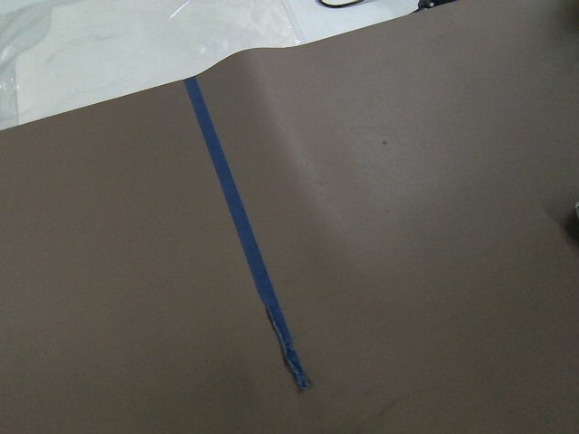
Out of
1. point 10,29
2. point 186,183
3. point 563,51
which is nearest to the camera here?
point 186,183

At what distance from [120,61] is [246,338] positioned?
388mm

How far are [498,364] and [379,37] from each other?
0.274 m

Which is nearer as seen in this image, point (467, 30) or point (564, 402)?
point (564, 402)

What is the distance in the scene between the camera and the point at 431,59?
1.157ft

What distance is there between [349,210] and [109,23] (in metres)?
0.421

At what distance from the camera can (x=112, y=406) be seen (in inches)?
9.58

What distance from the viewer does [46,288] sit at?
0.274 meters

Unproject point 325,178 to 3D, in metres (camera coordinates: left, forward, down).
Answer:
(-0.026, 0.304, -0.030)

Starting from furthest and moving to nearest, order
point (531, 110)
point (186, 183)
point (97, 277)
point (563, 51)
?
point (563, 51)
point (531, 110)
point (186, 183)
point (97, 277)

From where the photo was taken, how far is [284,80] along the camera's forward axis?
1.128 ft

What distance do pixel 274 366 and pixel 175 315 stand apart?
7.0 cm

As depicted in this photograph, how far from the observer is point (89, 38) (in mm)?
509

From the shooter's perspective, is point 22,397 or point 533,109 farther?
point 533,109

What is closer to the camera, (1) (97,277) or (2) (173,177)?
(1) (97,277)

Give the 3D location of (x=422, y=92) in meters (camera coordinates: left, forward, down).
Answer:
(-0.107, 0.338, -0.102)

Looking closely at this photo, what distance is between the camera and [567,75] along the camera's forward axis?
34.2 cm

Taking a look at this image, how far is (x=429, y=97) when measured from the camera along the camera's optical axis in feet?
1.101

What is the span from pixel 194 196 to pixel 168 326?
0.301 feet

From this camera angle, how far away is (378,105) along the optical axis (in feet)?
1.092

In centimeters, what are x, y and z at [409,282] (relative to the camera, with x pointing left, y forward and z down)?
(-7.7, 27.1, 4.1)

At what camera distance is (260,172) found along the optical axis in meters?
0.307

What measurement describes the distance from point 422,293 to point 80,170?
0.844ft
